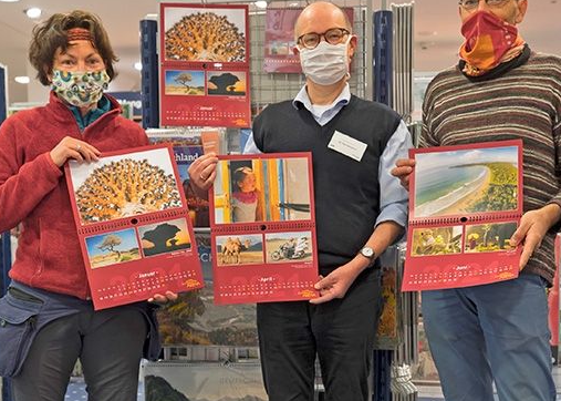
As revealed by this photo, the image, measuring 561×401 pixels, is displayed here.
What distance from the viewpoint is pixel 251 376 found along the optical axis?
258 cm

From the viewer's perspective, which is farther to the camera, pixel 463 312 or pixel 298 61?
pixel 298 61

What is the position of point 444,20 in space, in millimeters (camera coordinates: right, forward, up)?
(1875, 7594, 2059)

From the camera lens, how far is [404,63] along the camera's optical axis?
2509 millimetres

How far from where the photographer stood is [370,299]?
6.39 ft

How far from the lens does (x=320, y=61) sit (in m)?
1.99

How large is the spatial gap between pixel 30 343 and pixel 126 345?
0.86 feet

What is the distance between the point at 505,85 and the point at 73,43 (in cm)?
121

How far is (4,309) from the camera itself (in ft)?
6.08

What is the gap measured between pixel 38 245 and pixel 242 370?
1048 millimetres

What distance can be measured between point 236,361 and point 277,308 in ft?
2.42

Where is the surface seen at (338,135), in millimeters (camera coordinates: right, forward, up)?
(168, 1943, 189)

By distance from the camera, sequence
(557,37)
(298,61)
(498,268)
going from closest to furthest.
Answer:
(498,268) → (298,61) → (557,37)

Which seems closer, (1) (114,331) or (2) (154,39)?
(1) (114,331)

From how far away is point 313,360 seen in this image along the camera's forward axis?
1.98 metres

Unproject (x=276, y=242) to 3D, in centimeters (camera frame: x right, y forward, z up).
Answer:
(-1, 198, -12)

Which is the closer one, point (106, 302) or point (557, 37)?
point (106, 302)

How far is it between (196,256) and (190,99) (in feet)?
2.30

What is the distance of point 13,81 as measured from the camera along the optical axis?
8.77 meters

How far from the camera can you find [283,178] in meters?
1.92

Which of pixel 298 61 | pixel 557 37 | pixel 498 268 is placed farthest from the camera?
pixel 557 37

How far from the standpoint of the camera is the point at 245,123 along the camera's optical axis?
244cm

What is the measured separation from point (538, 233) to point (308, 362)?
0.74 m
